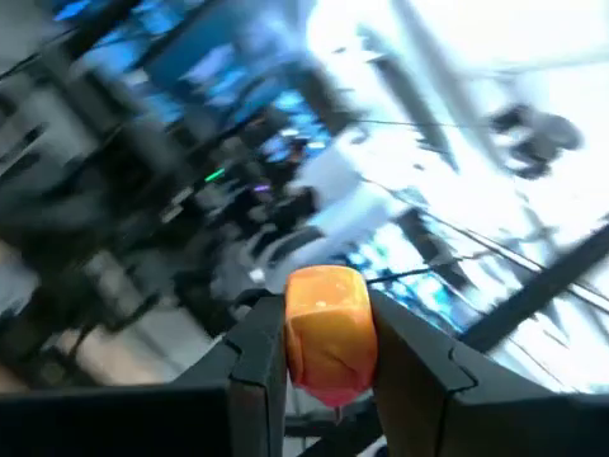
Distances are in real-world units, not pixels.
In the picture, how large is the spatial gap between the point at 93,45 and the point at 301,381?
1.010 meters

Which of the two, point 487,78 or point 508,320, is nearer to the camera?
point 508,320

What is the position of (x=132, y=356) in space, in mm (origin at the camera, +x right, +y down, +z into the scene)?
(-253, 188, 590)

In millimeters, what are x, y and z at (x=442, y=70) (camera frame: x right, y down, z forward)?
(1195, -1375, 3621)

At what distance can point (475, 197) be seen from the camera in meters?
3.913

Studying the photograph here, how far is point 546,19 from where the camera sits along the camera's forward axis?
282.2 centimetres

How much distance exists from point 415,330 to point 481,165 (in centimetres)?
414.1

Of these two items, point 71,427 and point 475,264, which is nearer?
point 71,427

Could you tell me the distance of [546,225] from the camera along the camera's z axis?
150.19 inches

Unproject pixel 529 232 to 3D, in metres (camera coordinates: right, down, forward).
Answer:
(2.130, 0.043, 3.953)

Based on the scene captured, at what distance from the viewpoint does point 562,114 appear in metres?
3.123

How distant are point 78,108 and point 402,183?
3.384 meters

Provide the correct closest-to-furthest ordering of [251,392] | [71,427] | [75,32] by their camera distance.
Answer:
[71,427]
[251,392]
[75,32]

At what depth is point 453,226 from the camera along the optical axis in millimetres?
3972

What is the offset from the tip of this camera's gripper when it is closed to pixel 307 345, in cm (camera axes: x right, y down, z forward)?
(-0.5, 0.4, -2.4)

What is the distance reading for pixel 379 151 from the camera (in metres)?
3.848

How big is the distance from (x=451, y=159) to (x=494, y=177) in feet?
1.425

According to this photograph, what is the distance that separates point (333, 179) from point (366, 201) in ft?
1.256

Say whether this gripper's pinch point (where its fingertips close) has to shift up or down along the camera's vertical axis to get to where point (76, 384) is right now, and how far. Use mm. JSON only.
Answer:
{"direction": "down", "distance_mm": 159}

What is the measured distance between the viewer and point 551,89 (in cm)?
307.0

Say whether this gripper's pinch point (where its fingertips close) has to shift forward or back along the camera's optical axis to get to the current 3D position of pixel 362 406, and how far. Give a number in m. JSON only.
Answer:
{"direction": "forward", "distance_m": 0.396}

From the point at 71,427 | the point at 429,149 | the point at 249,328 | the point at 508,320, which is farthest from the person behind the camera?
the point at 429,149

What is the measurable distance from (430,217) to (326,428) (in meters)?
3.666

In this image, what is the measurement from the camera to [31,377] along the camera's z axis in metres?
0.422

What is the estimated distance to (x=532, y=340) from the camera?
422.0 cm

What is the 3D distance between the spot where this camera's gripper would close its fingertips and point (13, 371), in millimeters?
457
